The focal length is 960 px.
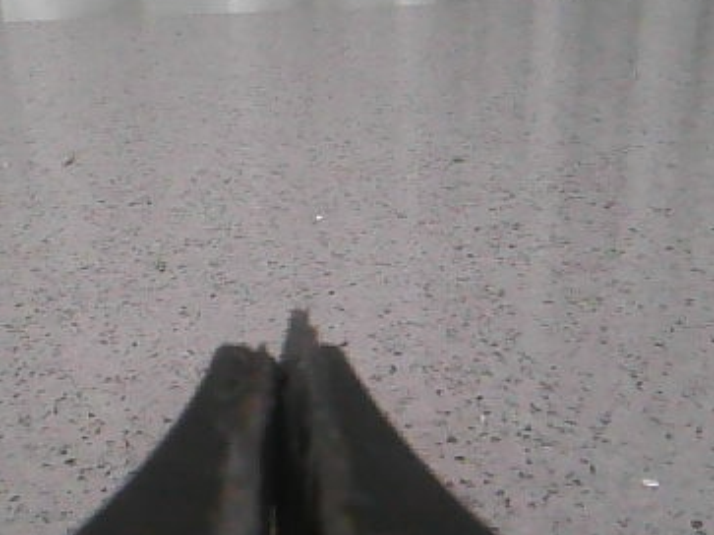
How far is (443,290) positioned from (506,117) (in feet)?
0.618

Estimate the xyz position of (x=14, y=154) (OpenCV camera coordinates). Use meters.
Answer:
(-0.166, -0.055, 0.456)

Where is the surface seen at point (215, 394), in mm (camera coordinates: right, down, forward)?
(-15, 14, 105)

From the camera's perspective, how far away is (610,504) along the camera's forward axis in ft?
0.784

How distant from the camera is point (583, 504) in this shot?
239 millimetres

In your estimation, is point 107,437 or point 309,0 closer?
point 107,437

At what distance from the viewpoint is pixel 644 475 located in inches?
9.81

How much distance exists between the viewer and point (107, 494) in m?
0.248

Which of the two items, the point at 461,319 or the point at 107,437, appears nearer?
the point at 107,437

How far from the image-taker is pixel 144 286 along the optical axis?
13.19 inches

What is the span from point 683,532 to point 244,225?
0.673ft

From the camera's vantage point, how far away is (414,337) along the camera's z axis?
0.999 feet

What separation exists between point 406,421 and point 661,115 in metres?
0.287

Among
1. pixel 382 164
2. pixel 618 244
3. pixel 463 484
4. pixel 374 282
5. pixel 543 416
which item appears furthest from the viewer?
pixel 382 164

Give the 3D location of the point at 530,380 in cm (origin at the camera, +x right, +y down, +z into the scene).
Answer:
(4.9, 3.2, 28.4)

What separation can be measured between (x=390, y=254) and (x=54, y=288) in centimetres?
12.1

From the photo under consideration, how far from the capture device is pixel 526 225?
14.89 inches

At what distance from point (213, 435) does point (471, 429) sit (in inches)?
6.97

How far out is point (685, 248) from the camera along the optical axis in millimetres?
358

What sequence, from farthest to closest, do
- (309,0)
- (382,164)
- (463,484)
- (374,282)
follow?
(309,0)
(382,164)
(374,282)
(463,484)

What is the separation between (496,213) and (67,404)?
189 mm

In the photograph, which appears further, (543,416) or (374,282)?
(374,282)

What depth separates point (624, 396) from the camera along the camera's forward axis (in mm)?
277
